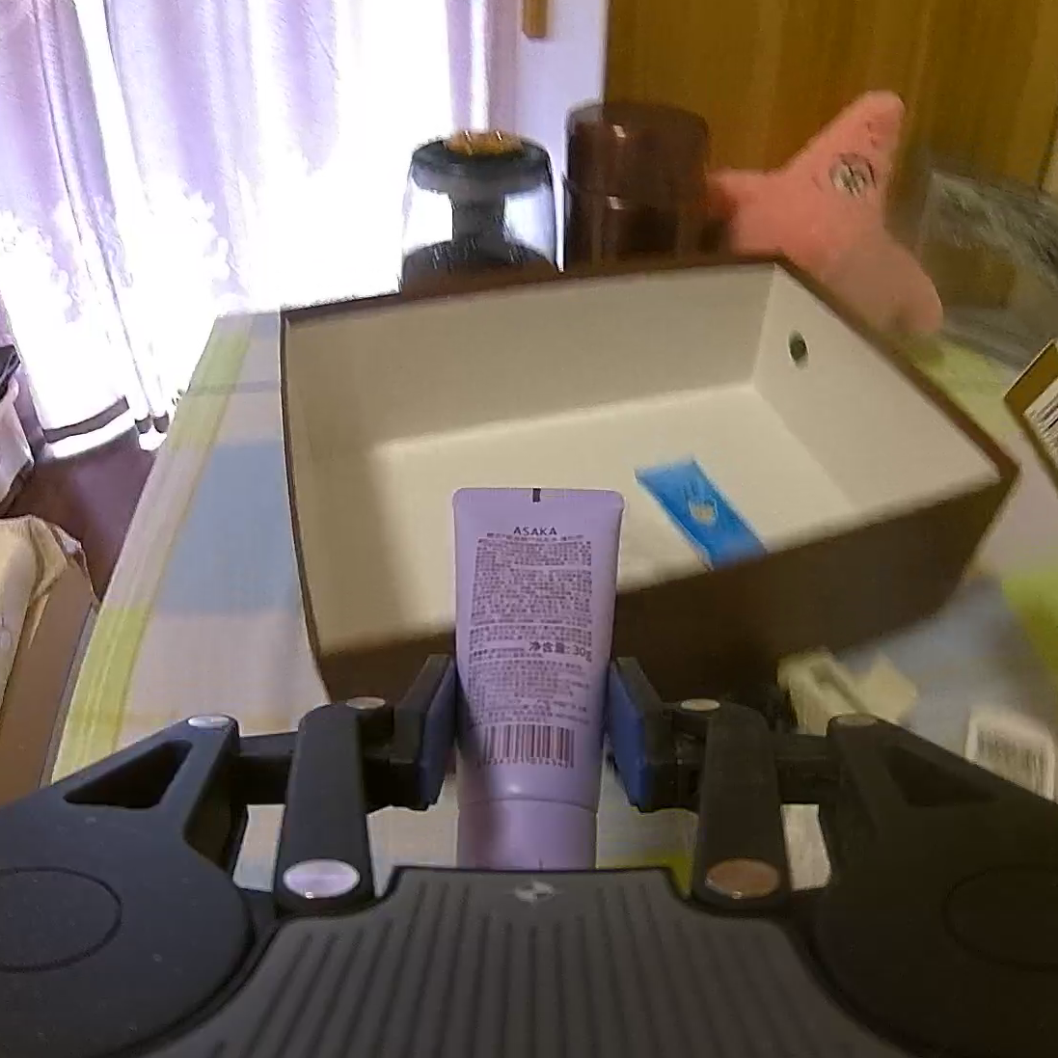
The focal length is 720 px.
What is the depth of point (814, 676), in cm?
33.4
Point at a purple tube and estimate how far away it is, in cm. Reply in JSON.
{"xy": [533, 553], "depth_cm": 14.3}
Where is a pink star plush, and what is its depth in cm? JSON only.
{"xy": [818, 213], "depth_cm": 51.0}
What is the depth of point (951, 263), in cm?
58.9
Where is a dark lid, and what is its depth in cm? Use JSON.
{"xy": [640, 152], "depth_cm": 46.6}
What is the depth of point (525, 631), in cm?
13.6
